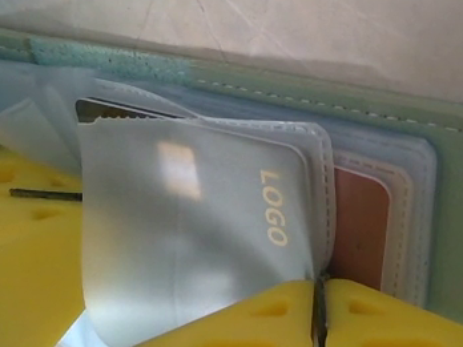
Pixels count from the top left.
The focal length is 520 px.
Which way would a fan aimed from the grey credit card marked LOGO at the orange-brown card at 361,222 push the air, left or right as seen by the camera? right
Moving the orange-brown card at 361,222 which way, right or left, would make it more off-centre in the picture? right
